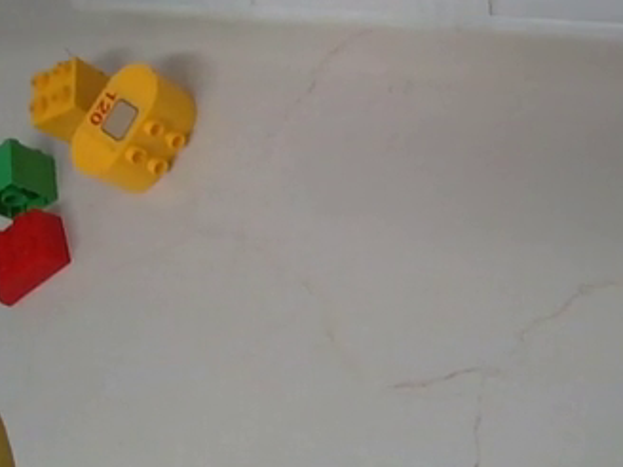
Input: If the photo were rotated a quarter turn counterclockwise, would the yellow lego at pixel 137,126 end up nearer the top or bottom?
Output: bottom
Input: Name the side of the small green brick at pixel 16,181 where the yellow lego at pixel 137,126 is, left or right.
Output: right
